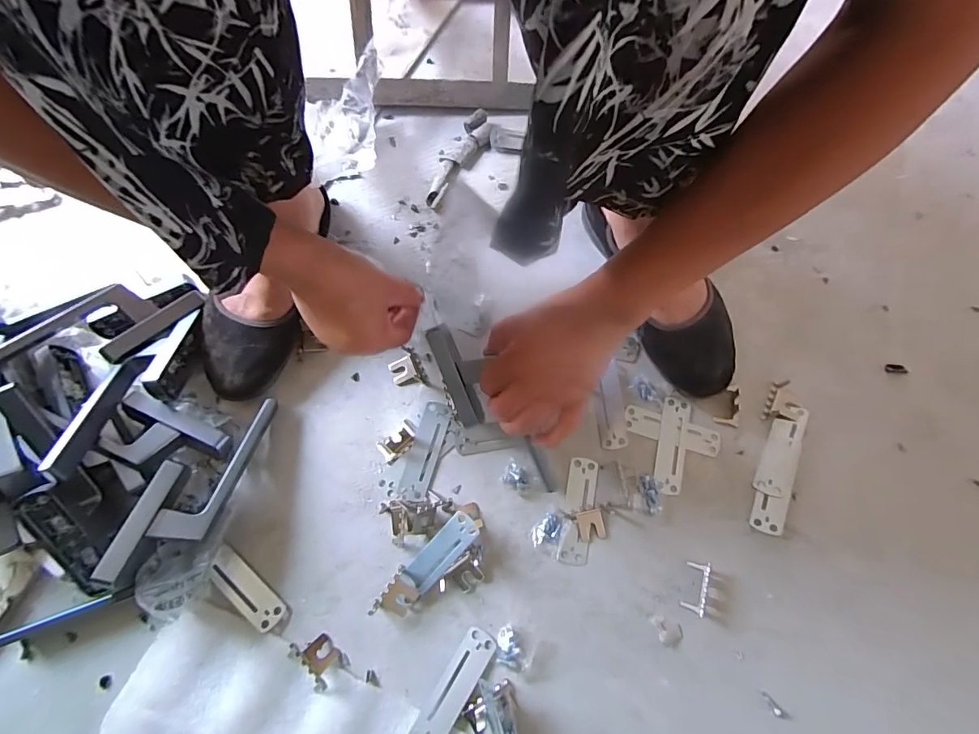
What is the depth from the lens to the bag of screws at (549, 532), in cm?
41.6
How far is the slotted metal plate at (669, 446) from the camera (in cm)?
44.4
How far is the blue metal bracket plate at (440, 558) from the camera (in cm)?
39.9
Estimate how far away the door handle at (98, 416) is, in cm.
39.4
